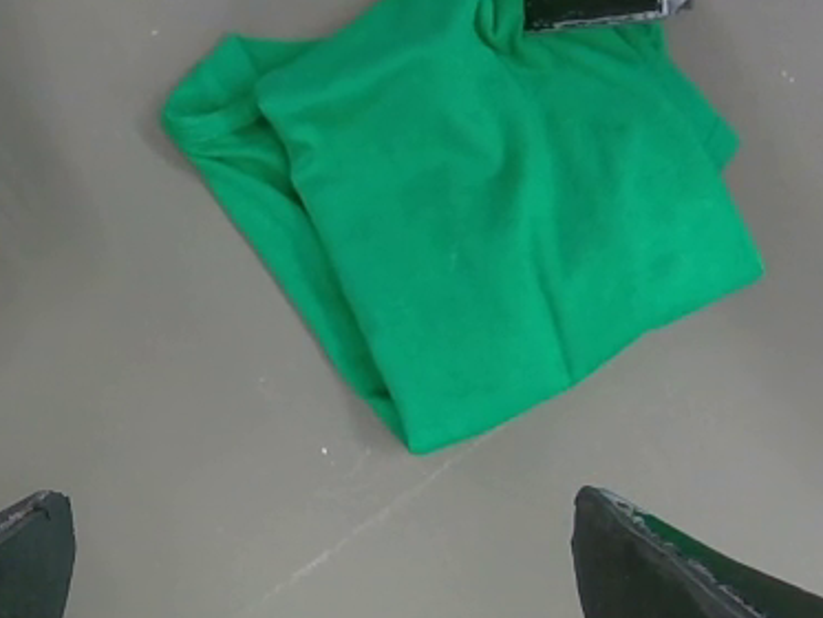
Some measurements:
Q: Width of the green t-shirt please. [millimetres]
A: ~218 millimeters
